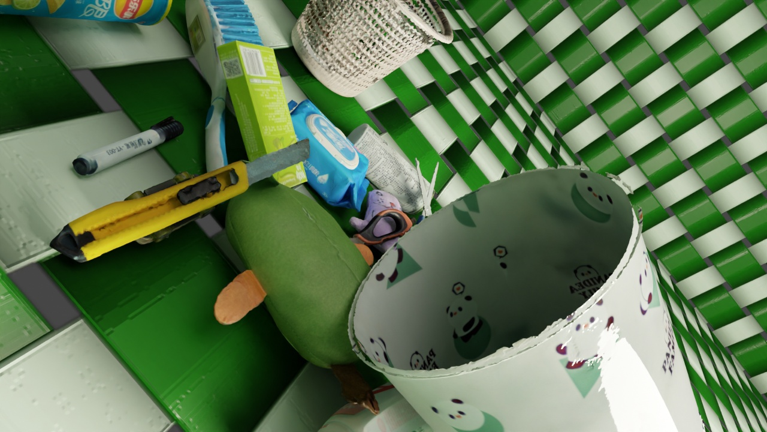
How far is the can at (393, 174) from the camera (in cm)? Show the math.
Edge pixels: (348, 135), (423, 200)
Real size ≈ 14.5 cm
Apparent size = √((423 − 348)² + (200 − 135)²) = 99 px
Focal length ≈ 550 px
Distance = focal length × real size ÷ apparent size = 550 × 14.5 ÷ 99 = 80.6 cm
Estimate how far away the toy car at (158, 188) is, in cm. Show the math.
Edge pixels: (135, 240), (212, 208)
Real size ≈ 7.0 cm
Apparent size = √((212 − 135)² + (240 − 208)²) = 83 px
Distance = focal length × real size ÷ apparent size = 550 × 7.0 ÷ 83 = 46.4 cm
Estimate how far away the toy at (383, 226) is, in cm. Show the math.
Edge pixels: (386, 192), (358, 232)
Real size ≈ 6.4 cm
Apparent size = √((386 − 358)² + (232 − 192)²) = 49 px
Distance = focal length × real size ÷ apparent size = 550 × 6.4 ÷ 49 = 71.8 cm
